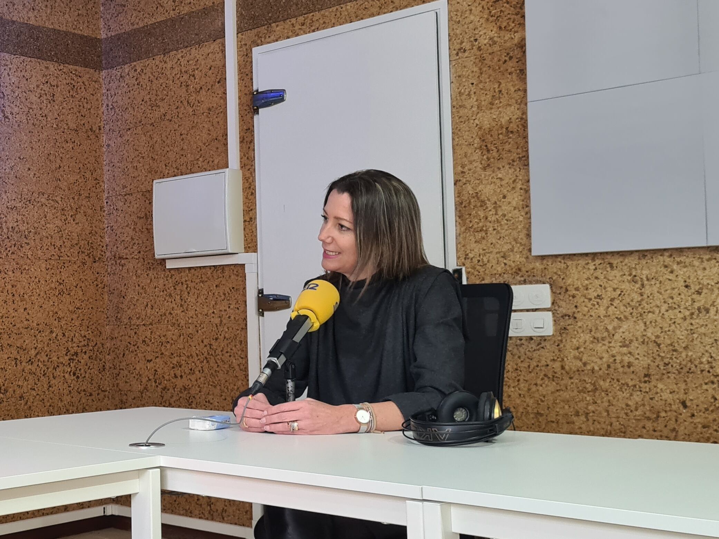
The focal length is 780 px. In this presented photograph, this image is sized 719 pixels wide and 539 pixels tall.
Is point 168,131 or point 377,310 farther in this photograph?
point 168,131

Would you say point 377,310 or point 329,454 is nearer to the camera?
point 329,454

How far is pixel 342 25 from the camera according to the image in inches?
130

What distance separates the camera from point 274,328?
11.5 feet

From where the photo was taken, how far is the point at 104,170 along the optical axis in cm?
426

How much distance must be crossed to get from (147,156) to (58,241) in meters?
0.63

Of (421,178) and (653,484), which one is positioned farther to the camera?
(421,178)

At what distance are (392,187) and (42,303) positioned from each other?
8.31 feet

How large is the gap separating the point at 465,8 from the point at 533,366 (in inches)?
54.4

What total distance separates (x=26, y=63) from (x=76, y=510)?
7.44 feet

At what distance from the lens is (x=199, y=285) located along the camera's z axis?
12.6 ft

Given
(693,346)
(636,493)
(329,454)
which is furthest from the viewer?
(693,346)

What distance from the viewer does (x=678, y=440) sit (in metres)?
2.51

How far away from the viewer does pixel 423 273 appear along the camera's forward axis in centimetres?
202

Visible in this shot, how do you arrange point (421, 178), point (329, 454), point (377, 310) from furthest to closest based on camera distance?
point (421, 178)
point (377, 310)
point (329, 454)

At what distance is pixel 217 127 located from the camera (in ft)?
12.3

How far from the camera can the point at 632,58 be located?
258cm

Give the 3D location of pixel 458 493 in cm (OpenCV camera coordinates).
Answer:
(14, 33, 113)

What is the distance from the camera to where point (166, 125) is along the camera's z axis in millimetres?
3965

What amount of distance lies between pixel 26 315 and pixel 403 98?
7.13 feet

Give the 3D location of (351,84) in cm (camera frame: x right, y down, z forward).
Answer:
(-3, -78, 328)

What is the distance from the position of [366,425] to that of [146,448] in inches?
18.6

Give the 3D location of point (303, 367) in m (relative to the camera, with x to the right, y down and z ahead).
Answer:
(-0.15, 0.27, 2.13)
